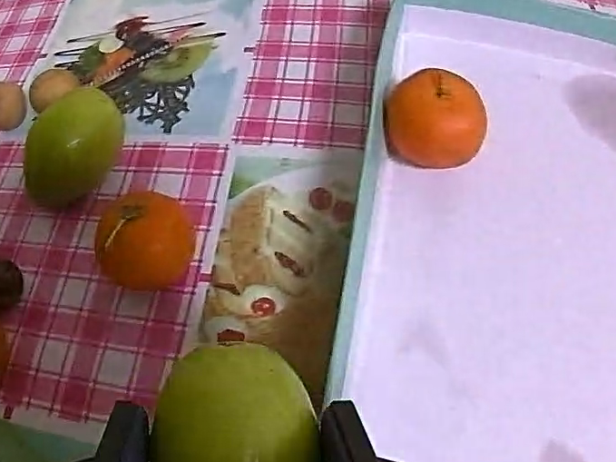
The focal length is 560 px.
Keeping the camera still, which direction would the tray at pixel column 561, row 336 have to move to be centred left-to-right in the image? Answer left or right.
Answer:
Left
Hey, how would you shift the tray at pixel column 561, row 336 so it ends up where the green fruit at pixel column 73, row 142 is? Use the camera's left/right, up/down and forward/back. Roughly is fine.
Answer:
Left 0.18 m, up 0.07 m, forward 0.04 m
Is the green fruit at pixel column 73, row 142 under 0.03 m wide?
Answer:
No
